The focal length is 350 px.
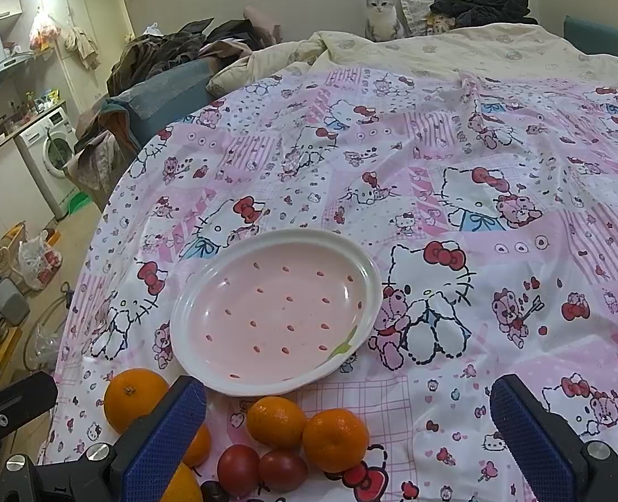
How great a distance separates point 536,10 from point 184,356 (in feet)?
5.749

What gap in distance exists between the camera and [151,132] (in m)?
0.573

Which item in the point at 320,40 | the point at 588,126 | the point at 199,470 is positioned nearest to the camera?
the point at 199,470

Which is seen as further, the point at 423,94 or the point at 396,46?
the point at 396,46

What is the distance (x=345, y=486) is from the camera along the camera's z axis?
184 mm

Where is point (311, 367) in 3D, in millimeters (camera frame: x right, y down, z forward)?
(1, 91, 263)

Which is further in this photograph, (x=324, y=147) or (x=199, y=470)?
(x=324, y=147)

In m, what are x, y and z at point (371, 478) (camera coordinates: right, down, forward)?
(0.037, 0.145, 0.184)

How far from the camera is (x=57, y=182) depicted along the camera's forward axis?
218.4cm

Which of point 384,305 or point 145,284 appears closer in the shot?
point 384,305

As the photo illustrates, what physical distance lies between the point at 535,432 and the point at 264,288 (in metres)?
0.309

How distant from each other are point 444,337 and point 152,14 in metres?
1.868

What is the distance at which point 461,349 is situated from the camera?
0.235m

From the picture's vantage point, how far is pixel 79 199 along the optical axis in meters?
2.296

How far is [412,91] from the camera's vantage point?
699 mm

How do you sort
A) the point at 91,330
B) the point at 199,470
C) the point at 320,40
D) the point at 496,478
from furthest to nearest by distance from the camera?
the point at 320,40, the point at 91,330, the point at 199,470, the point at 496,478

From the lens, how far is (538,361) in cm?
21.5

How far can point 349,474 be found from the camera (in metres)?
0.191

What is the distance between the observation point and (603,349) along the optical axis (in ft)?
0.637

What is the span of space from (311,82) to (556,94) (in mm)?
565

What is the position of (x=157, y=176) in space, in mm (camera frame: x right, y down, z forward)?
(-262, -131, 547)

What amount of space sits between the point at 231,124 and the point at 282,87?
20.5 centimetres

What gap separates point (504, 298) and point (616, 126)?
54.4cm
